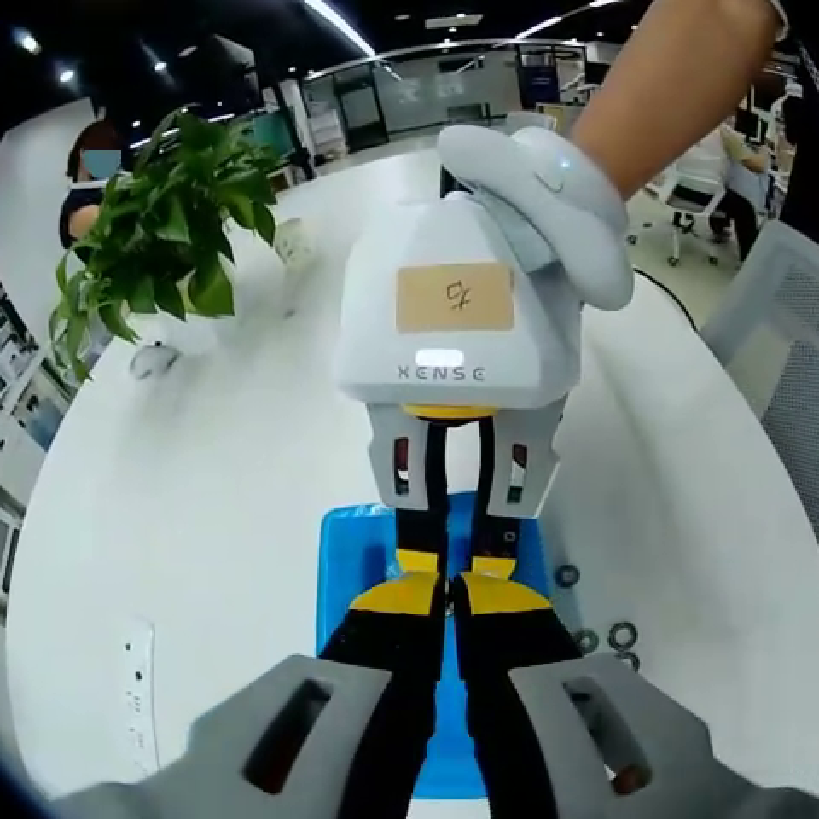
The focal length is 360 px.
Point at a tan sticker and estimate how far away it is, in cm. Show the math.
Location: (442, 297)
Endpoints: (397, 298), (510, 296)
Span in pixels = sqrt((510 - 397)^2 + (298 - 296)^2) = 113 px
Real span ≈ 2.4 cm
Depth = focal length * real span / span in pixels = 360 * 2.4 / 113 = 7.6 cm
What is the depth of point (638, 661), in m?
0.16
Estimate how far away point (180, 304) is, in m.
0.32
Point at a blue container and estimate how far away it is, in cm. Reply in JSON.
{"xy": [359, 533], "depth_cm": 21.4}
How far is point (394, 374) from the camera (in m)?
0.08
